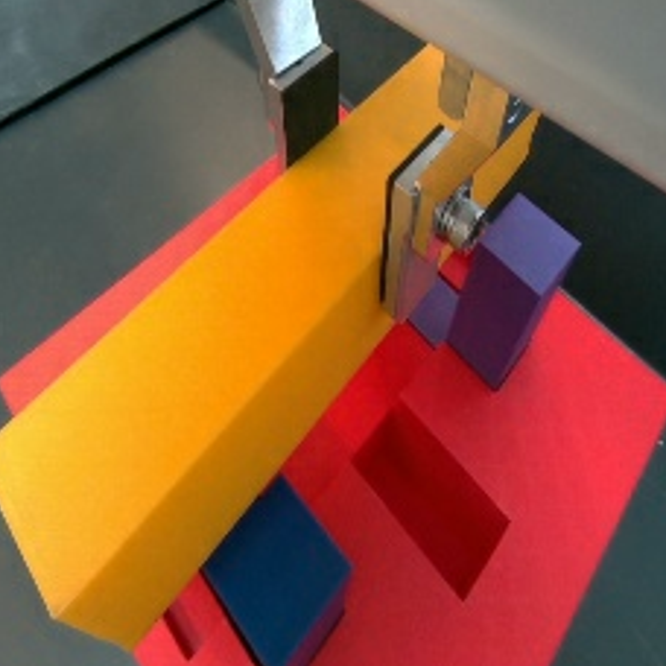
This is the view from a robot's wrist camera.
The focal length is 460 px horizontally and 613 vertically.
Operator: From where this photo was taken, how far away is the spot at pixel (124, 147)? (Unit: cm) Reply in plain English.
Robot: The spot at pixel (124, 147) sits 35.7 cm from the camera.
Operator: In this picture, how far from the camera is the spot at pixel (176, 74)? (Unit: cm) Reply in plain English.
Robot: The spot at pixel (176, 74) sits 39.9 cm from the camera.
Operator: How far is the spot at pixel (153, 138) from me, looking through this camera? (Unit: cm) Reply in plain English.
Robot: The spot at pixel (153, 138) sits 36.3 cm from the camera.
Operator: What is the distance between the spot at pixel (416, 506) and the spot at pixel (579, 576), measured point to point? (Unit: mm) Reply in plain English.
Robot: From the spot at pixel (416, 506) to the spot at pixel (579, 576) it is 78 mm.
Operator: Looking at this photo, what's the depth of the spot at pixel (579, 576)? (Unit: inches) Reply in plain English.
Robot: In camera coordinates, the spot at pixel (579, 576) has a depth of 7.1 in.
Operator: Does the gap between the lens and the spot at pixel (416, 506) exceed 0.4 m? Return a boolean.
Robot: false
